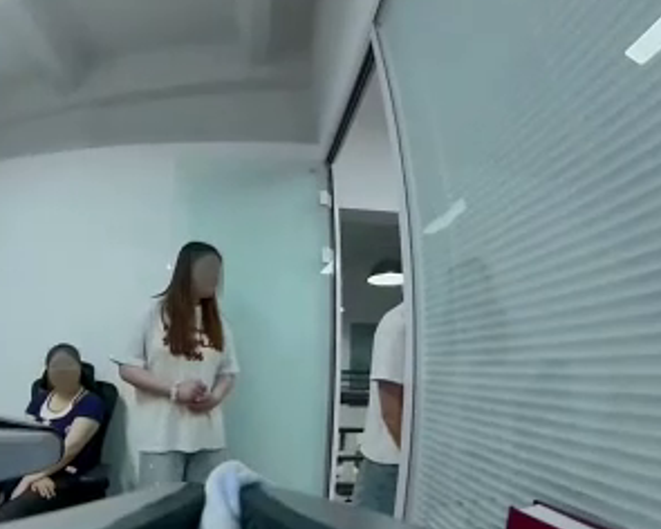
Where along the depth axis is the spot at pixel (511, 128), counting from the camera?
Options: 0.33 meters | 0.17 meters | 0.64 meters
0.64 meters
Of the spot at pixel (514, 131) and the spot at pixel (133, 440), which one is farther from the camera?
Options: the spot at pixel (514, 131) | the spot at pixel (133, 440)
the spot at pixel (133, 440)
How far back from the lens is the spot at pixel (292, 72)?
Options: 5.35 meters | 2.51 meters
2.51 meters
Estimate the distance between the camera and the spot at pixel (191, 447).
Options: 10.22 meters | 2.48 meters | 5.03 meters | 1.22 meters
1.22 meters
